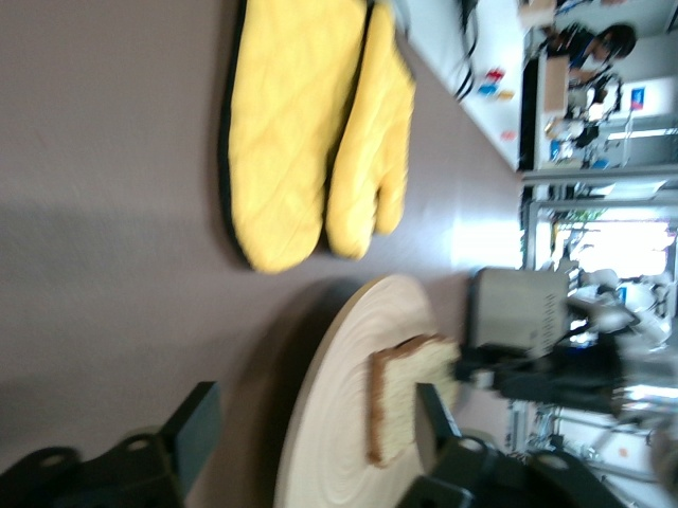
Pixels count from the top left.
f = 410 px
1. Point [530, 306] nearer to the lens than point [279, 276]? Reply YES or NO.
NO
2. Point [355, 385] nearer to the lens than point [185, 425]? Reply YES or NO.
NO
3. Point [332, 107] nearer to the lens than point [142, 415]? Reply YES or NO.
NO
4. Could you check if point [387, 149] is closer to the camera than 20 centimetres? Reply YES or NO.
NO
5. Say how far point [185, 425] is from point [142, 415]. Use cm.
~11.1 centimetres
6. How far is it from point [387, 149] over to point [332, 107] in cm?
~10.1 centimetres
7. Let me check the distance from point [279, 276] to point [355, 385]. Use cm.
~11.7 centimetres
